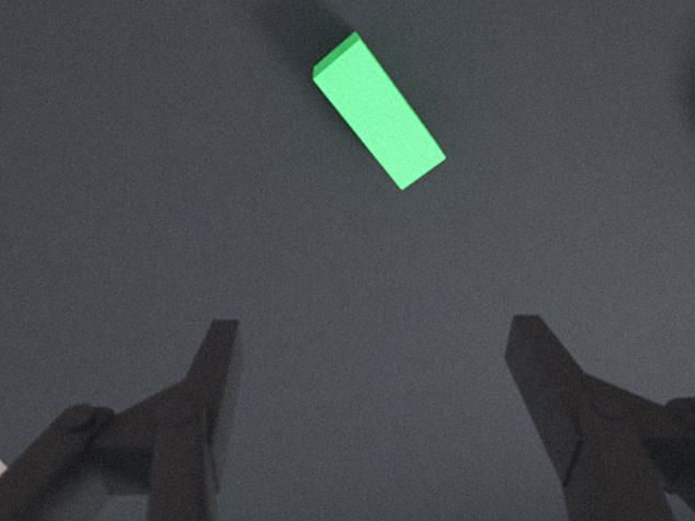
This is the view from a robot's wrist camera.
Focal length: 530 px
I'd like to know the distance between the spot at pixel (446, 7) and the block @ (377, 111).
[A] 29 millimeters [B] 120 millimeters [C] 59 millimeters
C
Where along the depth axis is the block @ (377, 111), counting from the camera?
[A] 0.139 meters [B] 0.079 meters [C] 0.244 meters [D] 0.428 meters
C
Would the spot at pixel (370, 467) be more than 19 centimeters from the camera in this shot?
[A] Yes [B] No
A
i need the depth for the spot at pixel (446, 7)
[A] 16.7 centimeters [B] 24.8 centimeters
B
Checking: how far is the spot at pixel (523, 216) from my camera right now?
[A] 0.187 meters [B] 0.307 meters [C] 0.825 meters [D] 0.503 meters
B
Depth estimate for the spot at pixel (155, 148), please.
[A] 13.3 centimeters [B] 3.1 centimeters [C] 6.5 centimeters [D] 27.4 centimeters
D
